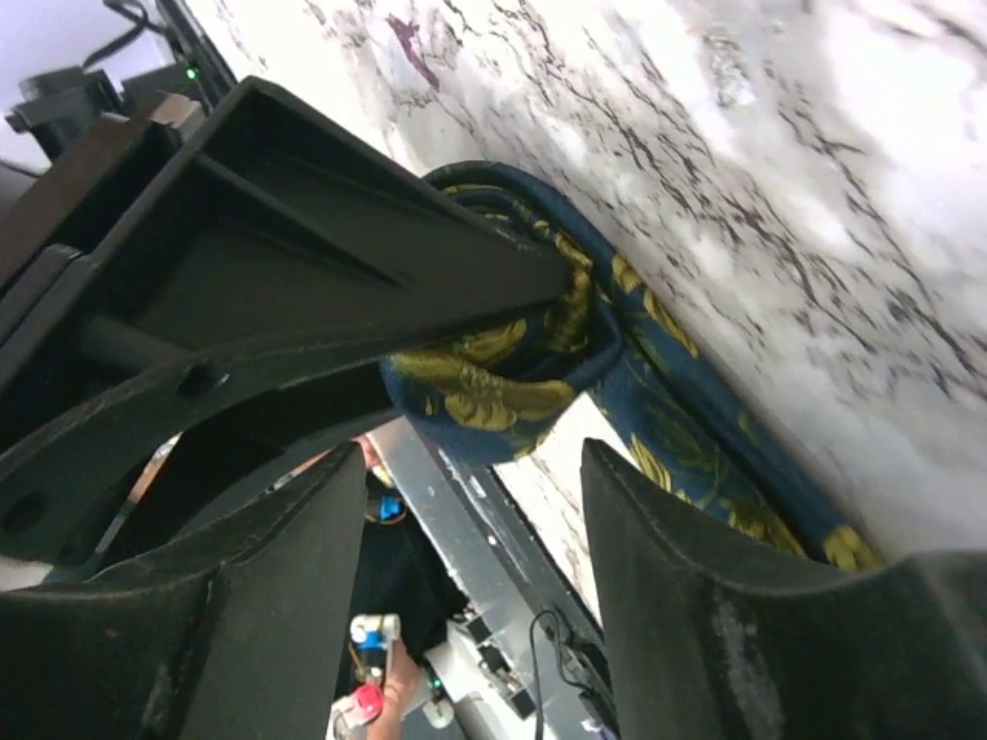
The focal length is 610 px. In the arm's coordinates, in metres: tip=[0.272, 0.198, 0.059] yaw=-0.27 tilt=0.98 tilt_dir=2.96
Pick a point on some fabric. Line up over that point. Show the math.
Fabric: pixel (488, 393)
Where the gripper would land: (473, 453)
Offset right in the picture ~ -0.001 m
Offset up in the picture ~ 0.019 m
Picture right, in the arm's axes = (cos(yaw), sin(yaw)) = (cos(-0.27), sin(-0.27)) = (0.964, -0.267)
Picture up, in the arm's axes = (-sin(yaw), cos(yaw)) = (0.267, 0.964)
Move = offset right * picture right + offset up * picture up = -0.001 * (0.964, -0.267) + 0.019 * (0.267, 0.964) = (0.004, 0.019) m
New position = tip + move = (0.272, 0.198) + (0.004, 0.019) = (0.276, 0.217) m
Length of the move = sqrt(0.004**2 + 0.019**2) = 0.019 m
Already lined up (within 0.02 m)? 0.019 < 0.02, so yes
